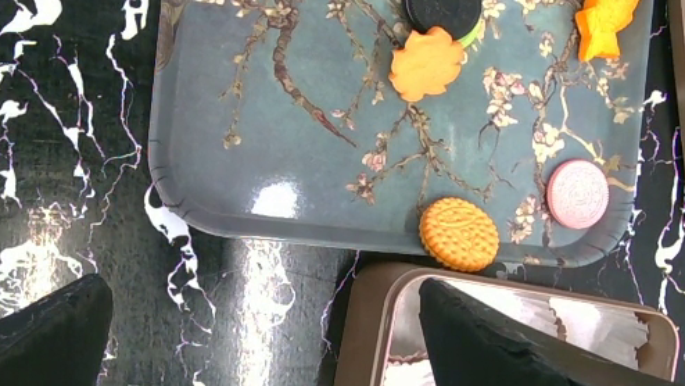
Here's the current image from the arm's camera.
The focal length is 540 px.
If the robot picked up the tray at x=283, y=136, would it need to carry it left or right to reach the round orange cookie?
right
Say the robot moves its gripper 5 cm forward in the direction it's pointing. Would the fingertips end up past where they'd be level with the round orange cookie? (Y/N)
N
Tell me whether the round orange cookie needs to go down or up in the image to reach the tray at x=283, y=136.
up
